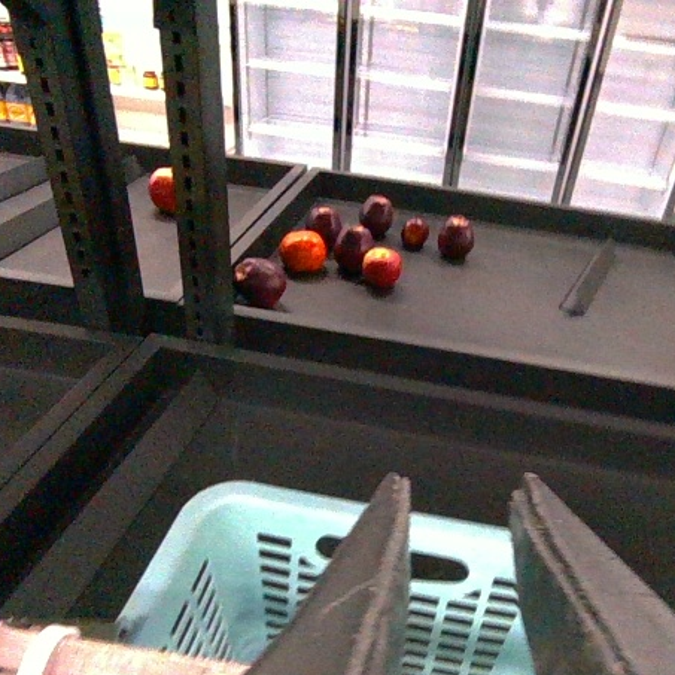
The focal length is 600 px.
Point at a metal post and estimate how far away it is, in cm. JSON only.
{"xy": [55, 30], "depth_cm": 60.3}
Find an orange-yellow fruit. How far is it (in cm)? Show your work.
Pixel: (301, 246)
Endpoints: (279, 251), (327, 251)
Apparent size = 327 - 279 = 48 px
Actual size ≈ 9.2 cm
Depth = focal length · actual size / apparent size = 600 · 9.2 / 48 = 115.0 cm
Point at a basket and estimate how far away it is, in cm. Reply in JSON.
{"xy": [242, 558], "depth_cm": 43.8}
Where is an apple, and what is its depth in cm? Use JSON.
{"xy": [377, 215], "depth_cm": 130.0}
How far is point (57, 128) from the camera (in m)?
0.655
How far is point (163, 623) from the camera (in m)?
0.356
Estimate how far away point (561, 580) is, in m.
0.074
